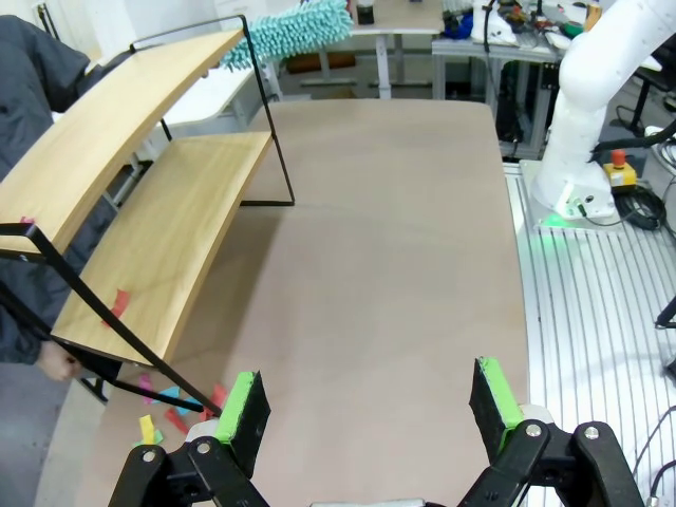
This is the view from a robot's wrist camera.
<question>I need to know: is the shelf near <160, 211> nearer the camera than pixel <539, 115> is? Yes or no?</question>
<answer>Yes.</answer>
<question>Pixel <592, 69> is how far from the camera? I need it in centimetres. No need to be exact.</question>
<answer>About 50 cm.</answer>
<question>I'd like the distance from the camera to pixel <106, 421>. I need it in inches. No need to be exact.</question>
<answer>About 18 in.</answer>
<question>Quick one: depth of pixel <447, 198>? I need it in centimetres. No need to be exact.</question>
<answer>About 67 cm.</answer>
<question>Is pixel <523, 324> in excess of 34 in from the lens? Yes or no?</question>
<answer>No.</answer>
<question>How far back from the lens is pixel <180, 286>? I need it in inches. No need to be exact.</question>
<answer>About 16 in.</answer>
